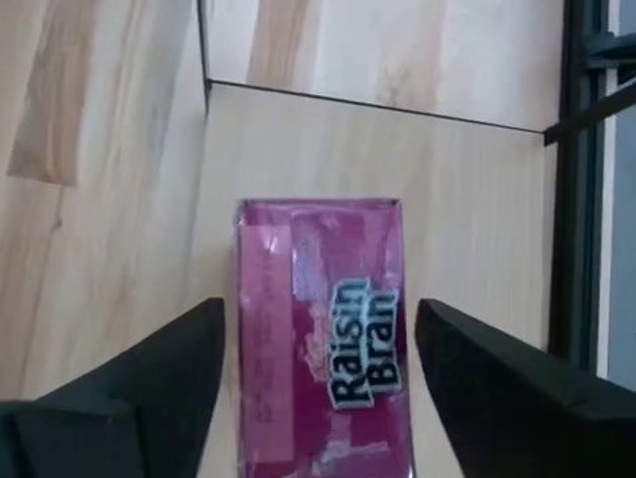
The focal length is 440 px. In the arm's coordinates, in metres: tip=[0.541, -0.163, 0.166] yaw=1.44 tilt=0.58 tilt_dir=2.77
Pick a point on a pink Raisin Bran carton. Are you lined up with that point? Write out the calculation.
Pink Raisin Bran carton: at (324, 377)
Where the gripper would land: (320, 317)
Gap right in the picture ≈ -0.002 m
Gap up in the picture ≈ -0.013 m
Picture right, in the arm's axes = (cos(yaw), sin(yaw)) = (cos(1.44), sin(1.44)) = (0.130, 0.991)
Picture up, in the arm's axes = (-sin(yaw), cos(yaw)) = (-0.991, 0.130)
Move = gap right * picture right + gap up * picture up = -0.002 * (0.130, 0.991) + (-0.013) * (-0.991, 0.130) = (0.013, -0.004) m
Target = tip + move = (0.541, -0.163) + (0.013, -0.004) = (0.554, -0.167) m
Distance to move = sqrt(0.013^2 + (-0.004)^2) = 0.014 m
Lined up (within 0.02 m)? 0.014 < 0.02, so yes
